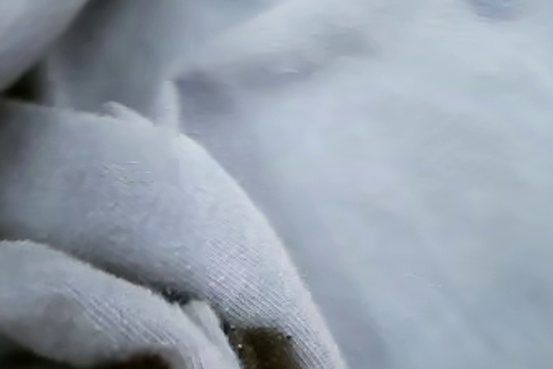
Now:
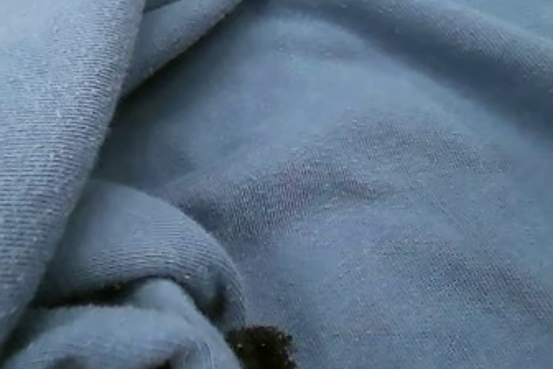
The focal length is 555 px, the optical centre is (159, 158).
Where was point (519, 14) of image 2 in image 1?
out of view
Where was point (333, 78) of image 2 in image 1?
out of view
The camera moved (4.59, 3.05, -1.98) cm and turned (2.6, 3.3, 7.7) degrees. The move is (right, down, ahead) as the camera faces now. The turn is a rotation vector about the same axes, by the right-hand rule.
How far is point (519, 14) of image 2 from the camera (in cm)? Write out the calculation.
Same point in image 1: out of view, so can't triangulate
Depth by eye ~ 14.9 cm
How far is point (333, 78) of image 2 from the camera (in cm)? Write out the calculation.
Same point in image 1: out of view, so can't triangulate
Depth by eye ~ 14.6 cm
